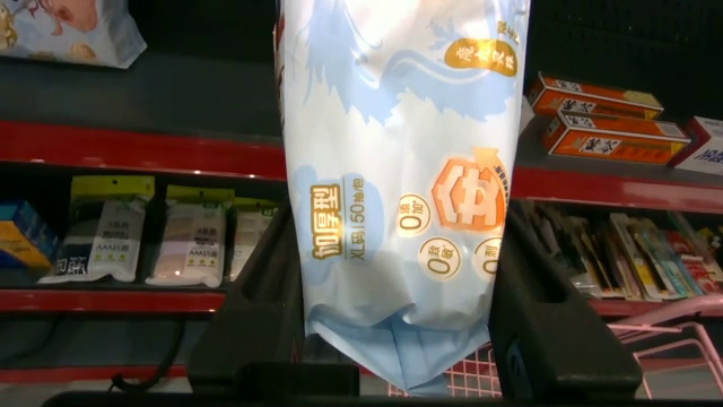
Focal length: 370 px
how far away is pixel [104, 354] from the camera in this shot
Measure in millimeters. A rough figure will do. Return JSON.
Answer:
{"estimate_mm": 942}
Pixel [250, 157] is how far from the camera, in millimeters? A rough figure will do. Return JSON.
Answer:
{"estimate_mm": 395}
How far do you reckon pixel [104, 354] is from pixel [668, 190], in millimeters? A rough figure will do. Return JSON.
Answer:
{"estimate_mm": 1216}
Is pixel [665, 279] at less than 2000 mm from the camera? Return JSON.
Answer:
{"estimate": true}
More than 700 mm between the camera and pixel [696, 280]? Return JSON.
Answer:
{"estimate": true}
Depth to pixel [715, 161], please. Measure in millimeters. A rough figure will do. Return JSON.
Answer:
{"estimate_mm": 504}
